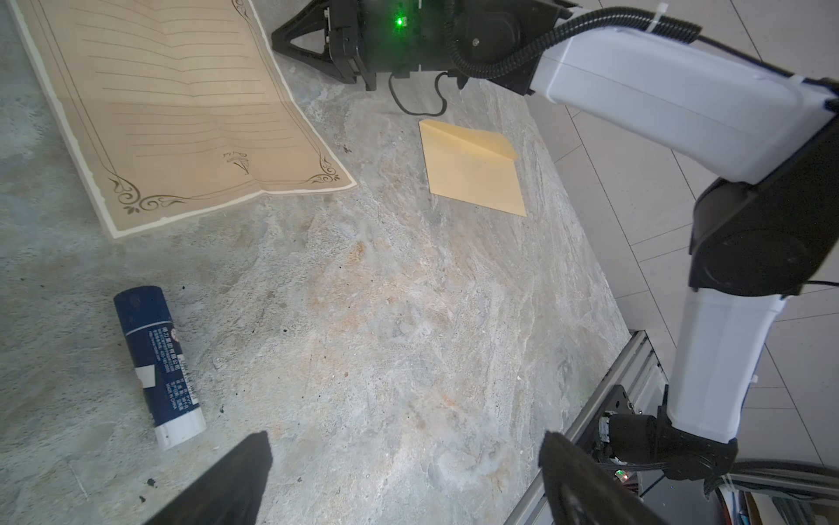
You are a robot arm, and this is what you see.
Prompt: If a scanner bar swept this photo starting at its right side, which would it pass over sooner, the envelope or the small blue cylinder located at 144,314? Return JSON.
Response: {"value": "the envelope"}

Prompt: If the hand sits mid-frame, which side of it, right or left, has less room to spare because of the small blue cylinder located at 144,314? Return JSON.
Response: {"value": "left"}

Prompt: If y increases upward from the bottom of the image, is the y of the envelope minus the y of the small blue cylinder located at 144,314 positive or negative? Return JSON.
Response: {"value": "positive"}

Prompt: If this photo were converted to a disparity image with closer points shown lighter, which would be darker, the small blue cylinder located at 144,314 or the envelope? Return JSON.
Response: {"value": "the envelope"}

